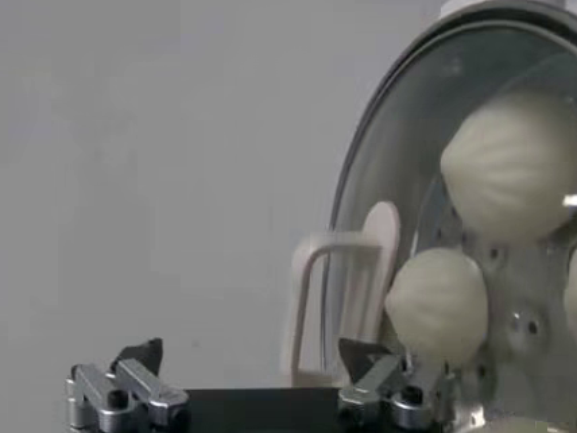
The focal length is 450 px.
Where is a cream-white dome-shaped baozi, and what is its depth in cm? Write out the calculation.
Position in the image: (518, 155)
Edge pixels: (461, 125), (564, 196)
Size in the image = √((564 − 461)² + (196 − 125)²) = 125 px
Actual size ≈ 6.3 cm
Depth = focal length × actual size ÷ size in the image = 450 × 6.3 ÷ 125 = 22.7 cm
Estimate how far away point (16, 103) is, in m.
0.536
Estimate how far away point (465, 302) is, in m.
0.272
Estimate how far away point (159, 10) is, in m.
0.546
